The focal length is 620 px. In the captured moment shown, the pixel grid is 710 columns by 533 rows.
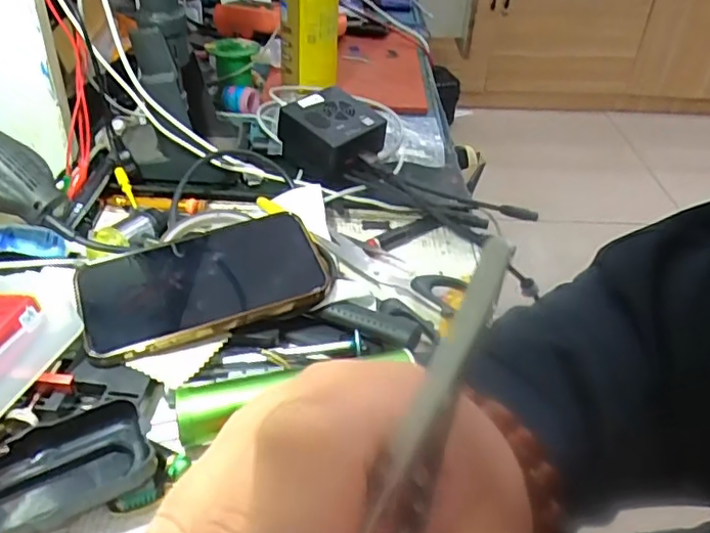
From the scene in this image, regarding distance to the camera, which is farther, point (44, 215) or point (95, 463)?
point (44, 215)

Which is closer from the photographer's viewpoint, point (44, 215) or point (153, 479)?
point (153, 479)

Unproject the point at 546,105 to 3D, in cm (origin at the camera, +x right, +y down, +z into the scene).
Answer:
(83.7, -70.4, 270.5)

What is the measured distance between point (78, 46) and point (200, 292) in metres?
0.252

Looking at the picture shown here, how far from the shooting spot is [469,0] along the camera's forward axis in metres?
1.319

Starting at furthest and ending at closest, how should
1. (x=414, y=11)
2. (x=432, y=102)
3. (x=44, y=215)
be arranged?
(x=414, y=11) → (x=432, y=102) → (x=44, y=215)

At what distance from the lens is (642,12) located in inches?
91.42

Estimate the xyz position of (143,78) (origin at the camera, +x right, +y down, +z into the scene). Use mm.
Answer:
(-181, -161, 514)

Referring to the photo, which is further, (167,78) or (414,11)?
(414,11)

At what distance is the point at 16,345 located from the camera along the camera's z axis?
0.358m

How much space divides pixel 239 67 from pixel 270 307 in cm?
40.6

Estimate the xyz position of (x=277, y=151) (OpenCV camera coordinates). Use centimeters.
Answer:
(-7.9, -11.7, 62.2)

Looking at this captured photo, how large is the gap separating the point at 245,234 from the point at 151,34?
19.4 cm

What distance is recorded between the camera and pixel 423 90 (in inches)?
31.88

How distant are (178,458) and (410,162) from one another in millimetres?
382

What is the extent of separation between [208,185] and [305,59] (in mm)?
213

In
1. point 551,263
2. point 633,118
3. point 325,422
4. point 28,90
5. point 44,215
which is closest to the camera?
point 325,422

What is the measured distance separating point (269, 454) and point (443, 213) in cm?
44.9

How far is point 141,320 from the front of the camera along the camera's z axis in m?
0.392

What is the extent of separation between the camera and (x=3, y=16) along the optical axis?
1.484 feet

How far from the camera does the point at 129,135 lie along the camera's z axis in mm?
634

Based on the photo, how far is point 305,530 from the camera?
0.368 ft

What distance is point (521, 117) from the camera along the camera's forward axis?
8.786ft
